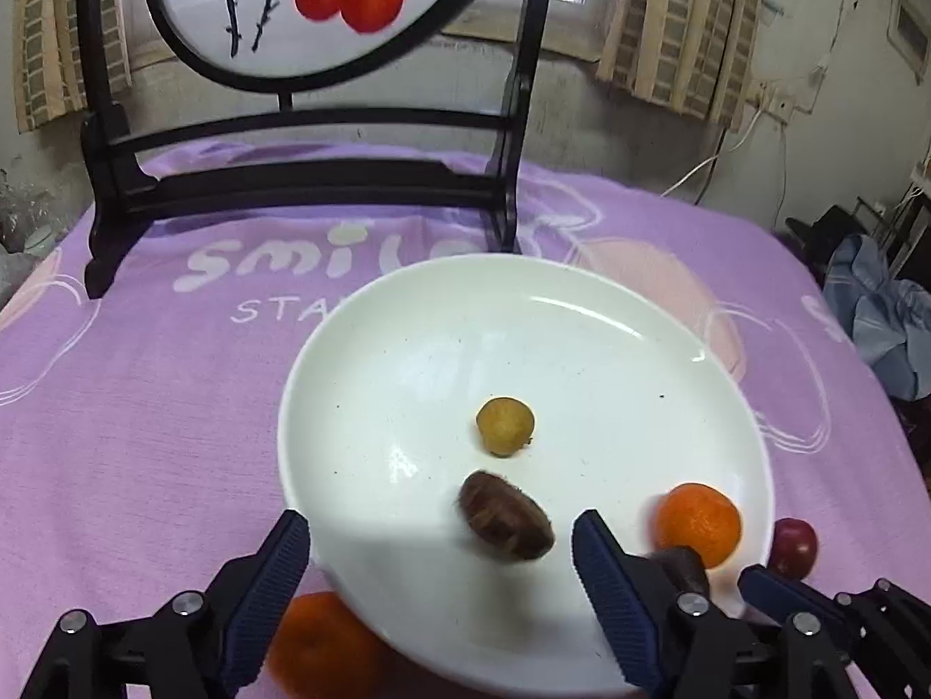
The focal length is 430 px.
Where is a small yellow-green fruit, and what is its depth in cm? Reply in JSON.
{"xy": [505, 425], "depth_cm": 19.6}
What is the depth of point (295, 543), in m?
0.102
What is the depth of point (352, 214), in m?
0.334
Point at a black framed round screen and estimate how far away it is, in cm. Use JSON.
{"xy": [306, 179], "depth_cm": 29.9}
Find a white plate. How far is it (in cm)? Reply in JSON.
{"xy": [585, 338], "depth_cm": 26.4}
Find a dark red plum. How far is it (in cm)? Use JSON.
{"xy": [792, 548], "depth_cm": 16.2}
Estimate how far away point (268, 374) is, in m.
0.227
